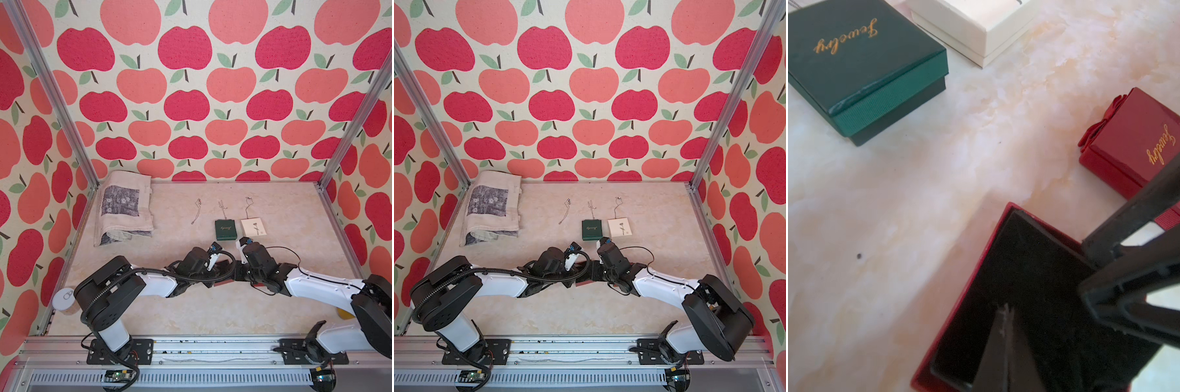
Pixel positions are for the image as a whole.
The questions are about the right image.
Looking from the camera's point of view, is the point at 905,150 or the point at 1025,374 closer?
the point at 1025,374

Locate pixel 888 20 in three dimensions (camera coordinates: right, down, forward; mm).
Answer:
(-65, -114, 159)

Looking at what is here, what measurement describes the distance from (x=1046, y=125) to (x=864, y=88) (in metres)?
0.129

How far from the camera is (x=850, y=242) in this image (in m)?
0.136

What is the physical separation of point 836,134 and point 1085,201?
0.594 feet

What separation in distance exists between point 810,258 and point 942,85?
138 millimetres

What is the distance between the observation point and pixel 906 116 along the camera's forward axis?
173mm

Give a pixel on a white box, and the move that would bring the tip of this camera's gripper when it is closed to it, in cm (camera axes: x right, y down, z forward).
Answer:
(981, 30), offset (-1.2, -16.8, 7.3)

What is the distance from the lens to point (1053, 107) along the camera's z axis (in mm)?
187

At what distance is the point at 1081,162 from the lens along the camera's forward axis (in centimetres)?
16.2

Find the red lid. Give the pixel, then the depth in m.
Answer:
(1137, 135), 0.153 m

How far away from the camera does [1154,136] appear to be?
0.507 ft

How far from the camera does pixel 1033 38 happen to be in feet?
0.727

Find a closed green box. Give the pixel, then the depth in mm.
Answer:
(845, 64), 141 mm

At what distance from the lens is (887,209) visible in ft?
0.474

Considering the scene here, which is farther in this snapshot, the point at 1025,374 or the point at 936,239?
the point at 936,239

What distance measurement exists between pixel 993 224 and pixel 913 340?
0.071m

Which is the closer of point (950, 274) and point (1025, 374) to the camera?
point (1025, 374)

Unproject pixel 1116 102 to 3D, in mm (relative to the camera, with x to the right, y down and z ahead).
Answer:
(111, -73, 171)

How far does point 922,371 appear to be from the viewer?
11.4 cm
